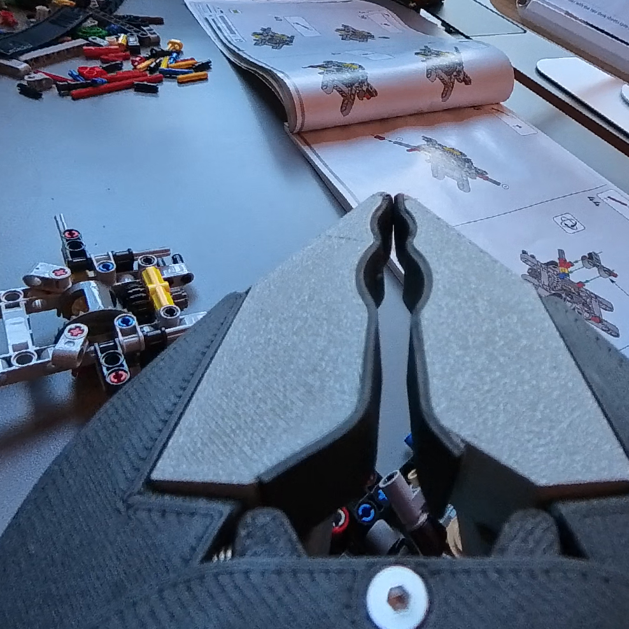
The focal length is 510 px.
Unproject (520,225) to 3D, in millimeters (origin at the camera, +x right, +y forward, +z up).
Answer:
(128, 293, 56)

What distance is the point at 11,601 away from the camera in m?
0.063

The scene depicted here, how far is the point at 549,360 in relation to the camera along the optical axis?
0.079 metres

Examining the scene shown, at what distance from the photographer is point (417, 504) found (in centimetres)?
15.8

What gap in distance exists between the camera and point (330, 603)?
0.178ft

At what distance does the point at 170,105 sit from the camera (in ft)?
1.191

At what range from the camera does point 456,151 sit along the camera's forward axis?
34.0 cm

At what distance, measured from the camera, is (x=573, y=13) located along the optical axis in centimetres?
35.1

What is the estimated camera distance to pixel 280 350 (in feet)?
0.285

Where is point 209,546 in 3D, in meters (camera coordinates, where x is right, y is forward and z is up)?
(-0.011, 0.065, -0.025)

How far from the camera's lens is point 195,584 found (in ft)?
0.188
